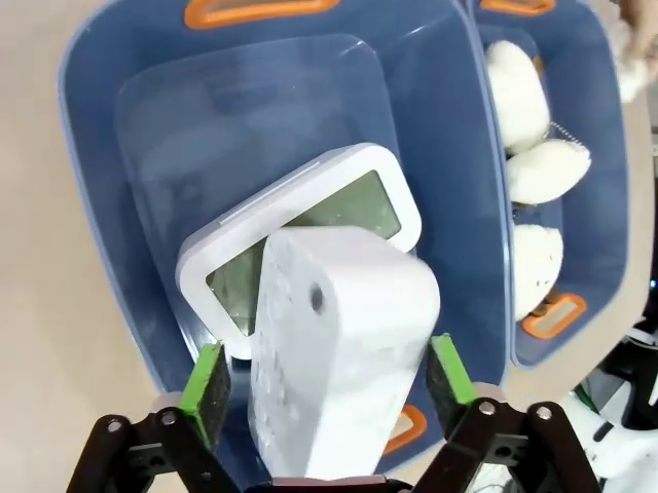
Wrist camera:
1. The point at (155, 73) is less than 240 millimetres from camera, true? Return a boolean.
True
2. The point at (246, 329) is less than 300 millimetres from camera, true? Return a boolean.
True
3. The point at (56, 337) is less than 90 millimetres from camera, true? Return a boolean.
False
